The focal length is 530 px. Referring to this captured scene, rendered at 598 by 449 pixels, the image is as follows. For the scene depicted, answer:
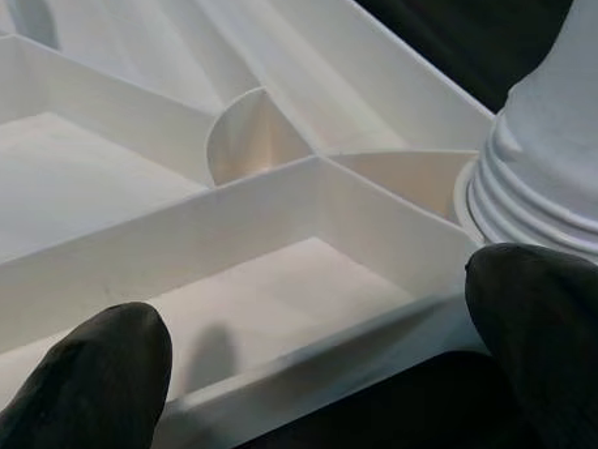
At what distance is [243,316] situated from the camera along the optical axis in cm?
15.6

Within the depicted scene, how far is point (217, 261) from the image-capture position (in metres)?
0.16

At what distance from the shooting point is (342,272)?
0.17 m

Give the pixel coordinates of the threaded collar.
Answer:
(559, 209)

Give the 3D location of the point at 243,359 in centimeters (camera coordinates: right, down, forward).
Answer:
(-1.6, 3.8, 14.7)

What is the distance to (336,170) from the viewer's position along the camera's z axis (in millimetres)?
160

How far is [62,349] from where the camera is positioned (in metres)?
0.07

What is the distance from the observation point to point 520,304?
8.6cm

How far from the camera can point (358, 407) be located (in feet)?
0.47

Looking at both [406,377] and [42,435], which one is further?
[406,377]

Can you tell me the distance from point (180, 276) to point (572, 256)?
0.353ft

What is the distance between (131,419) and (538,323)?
63mm

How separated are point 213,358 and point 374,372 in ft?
0.15

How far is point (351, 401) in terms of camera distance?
132mm

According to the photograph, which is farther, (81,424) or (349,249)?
(349,249)

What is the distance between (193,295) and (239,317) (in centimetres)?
1.6

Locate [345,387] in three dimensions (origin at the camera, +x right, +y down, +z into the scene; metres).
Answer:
(0.011, 0.039, 0.127)

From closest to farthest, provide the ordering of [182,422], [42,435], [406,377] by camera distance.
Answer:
[42,435] < [182,422] < [406,377]
